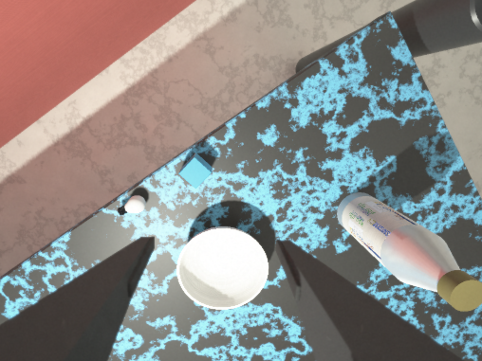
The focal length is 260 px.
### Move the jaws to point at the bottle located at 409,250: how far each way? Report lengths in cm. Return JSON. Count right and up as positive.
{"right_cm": 18.7, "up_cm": -6.4}

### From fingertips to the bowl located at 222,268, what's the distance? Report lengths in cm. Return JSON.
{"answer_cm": 27.5}

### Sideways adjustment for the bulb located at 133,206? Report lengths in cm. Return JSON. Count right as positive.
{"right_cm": -11.2}

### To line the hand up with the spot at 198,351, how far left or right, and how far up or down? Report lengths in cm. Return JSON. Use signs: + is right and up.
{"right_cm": -3.1, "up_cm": -32.0}

